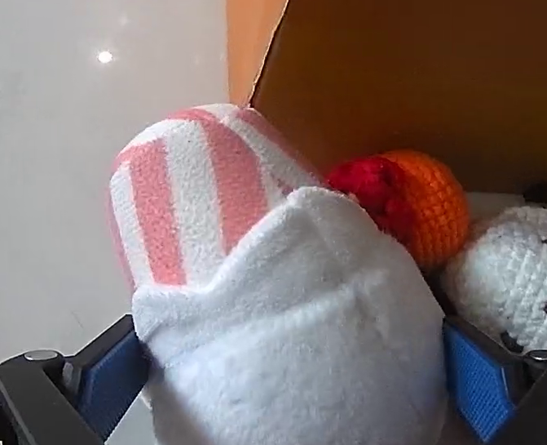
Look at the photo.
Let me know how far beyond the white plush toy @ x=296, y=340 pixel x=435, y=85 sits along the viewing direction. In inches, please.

2.2

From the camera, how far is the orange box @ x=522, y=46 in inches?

6.2

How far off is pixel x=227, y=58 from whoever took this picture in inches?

9.1

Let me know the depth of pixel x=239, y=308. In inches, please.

4.7

